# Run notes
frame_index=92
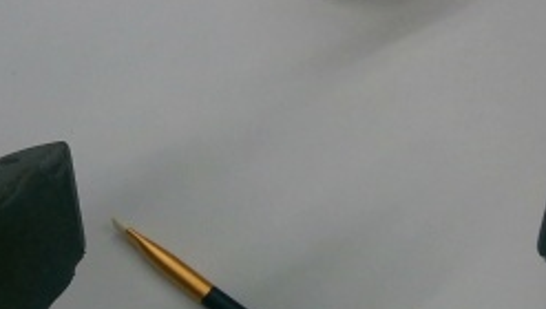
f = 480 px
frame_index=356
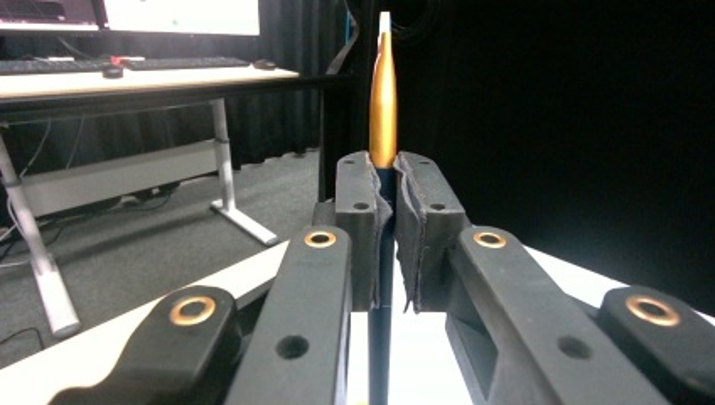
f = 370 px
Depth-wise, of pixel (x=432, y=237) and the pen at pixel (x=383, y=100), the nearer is pixel (x=432, y=237).
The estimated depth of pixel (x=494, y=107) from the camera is 89.0 centimeters.
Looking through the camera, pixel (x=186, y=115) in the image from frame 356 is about 190.6 centimeters away.
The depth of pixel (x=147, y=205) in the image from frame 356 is 191.8 centimeters.
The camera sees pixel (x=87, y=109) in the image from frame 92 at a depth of 18.9 centimeters.
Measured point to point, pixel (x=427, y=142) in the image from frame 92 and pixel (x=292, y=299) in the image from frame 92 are 9.5 centimeters apart.
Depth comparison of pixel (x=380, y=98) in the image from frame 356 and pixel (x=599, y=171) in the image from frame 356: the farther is pixel (x=599, y=171) in the image from frame 356.
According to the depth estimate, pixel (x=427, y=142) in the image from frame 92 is 21.2 centimeters from the camera.
